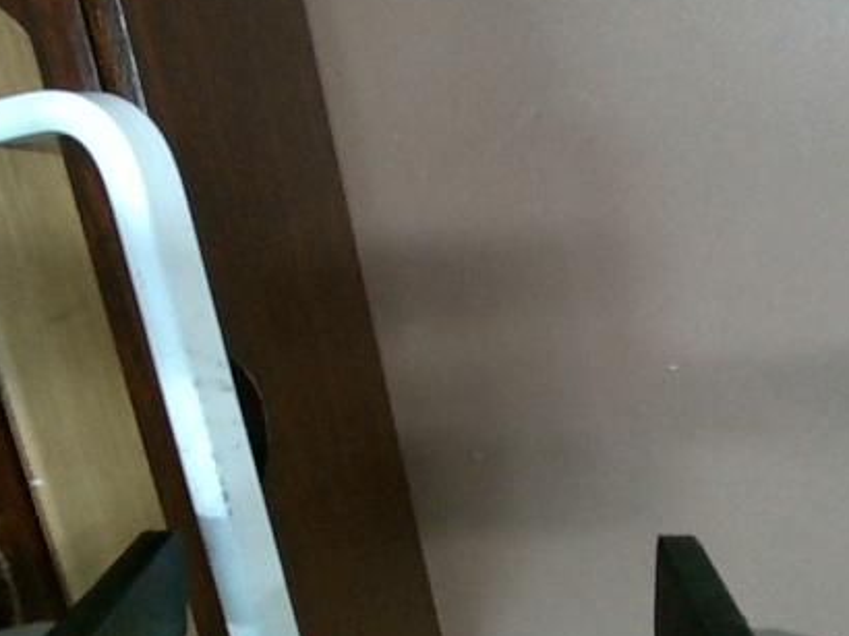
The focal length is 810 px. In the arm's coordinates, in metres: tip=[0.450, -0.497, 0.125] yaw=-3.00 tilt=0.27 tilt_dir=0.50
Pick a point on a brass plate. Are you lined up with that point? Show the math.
Brass plate: pixel (19, 371)
Spot straight below the gripper: (535, 381)
Gap right in the image ≈ -0.062 m
Gap up in the image ≈ 0.050 m
Image right, in the arm's axes = (cos(yaw), sin(yaw)) = (cos(-3.00), sin(-3.00)) = (-0.990, -0.141)
Image up, in the arm's axes = (-sin(yaw), cos(yaw)) = (0.141, -0.990)
Move = gap right × image right + gap up × image up = -0.062 × (-0.990, -0.141) + 0.050 × (0.141, -0.990) = (0.068, -0.041) m
Goal = tip + move = (0.450, -0.497) + (0.068, -0.041) = (0.518, -0.538) m
Distance to move = √(0.068² + (-0.041)²) = 0.079 m
Lined up (within 0.02 m)? 0.079 ≥ 0.02, so no
